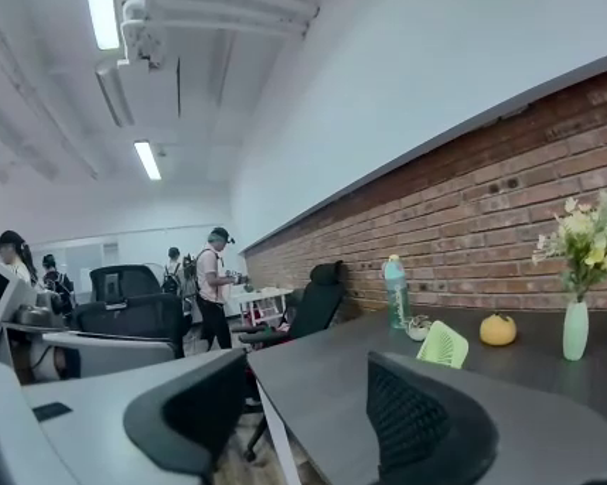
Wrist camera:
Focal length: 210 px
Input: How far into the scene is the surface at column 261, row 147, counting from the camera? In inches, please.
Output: 95.5
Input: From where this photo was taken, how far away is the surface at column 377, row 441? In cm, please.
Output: 25.4
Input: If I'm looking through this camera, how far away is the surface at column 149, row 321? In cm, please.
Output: 78.0
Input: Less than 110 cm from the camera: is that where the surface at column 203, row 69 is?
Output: no
